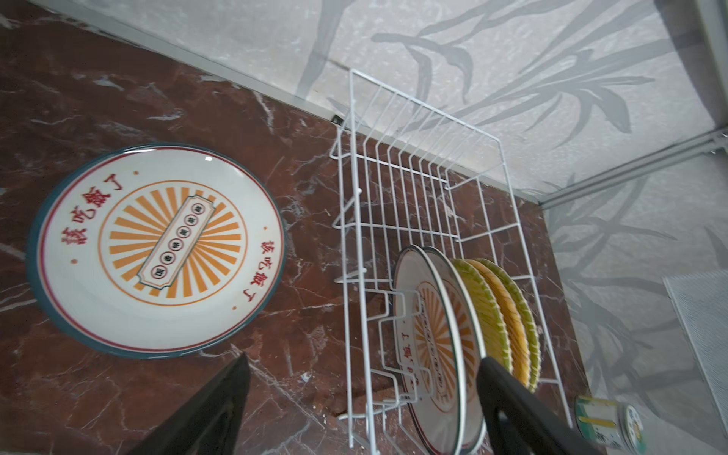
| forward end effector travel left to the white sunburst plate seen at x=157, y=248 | 15.6 cm |
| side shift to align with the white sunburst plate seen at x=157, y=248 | left by 20.4 cm |
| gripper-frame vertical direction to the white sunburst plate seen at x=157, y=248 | down |
